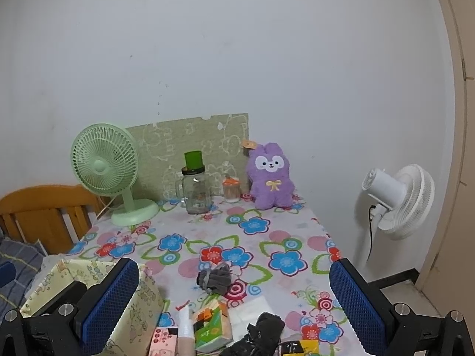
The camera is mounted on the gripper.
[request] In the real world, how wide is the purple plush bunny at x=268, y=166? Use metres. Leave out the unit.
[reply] 0.123
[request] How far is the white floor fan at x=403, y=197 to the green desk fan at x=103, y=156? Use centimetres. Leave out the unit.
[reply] 95.7
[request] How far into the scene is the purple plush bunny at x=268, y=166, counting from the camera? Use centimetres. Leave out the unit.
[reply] 70.3
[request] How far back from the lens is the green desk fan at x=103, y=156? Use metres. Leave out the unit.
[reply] 0.536
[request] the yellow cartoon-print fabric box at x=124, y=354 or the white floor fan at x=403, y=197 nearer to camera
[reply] yellow cartoon-print fabric box
